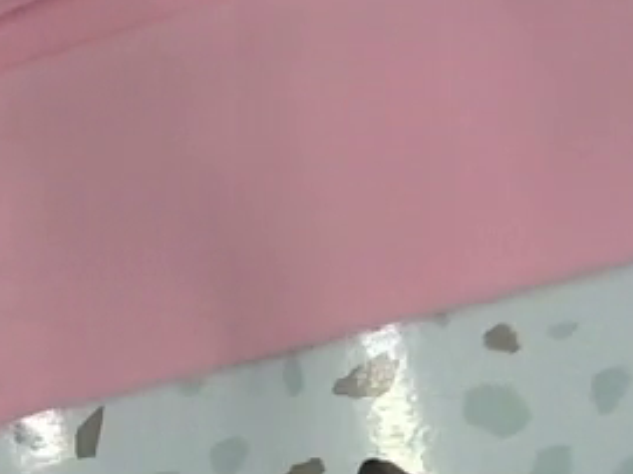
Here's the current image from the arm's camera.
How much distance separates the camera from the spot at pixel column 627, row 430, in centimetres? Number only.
29.5
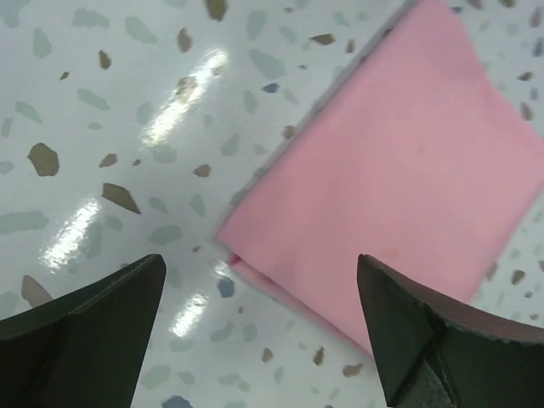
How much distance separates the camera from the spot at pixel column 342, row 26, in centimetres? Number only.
23.9
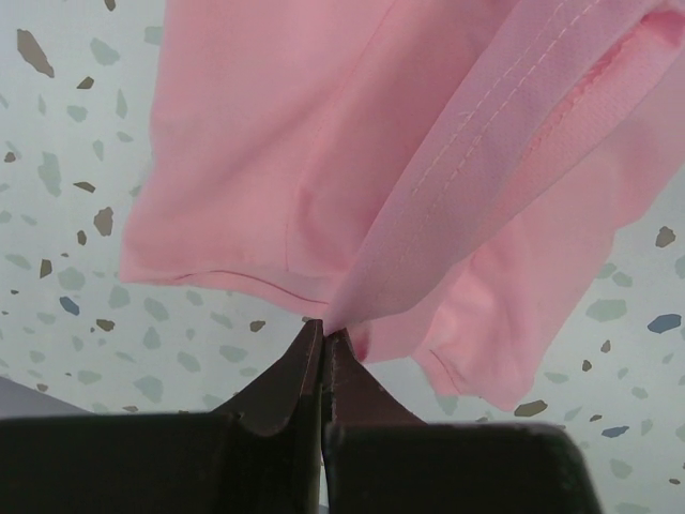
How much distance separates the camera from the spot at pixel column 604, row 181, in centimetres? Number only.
18.5
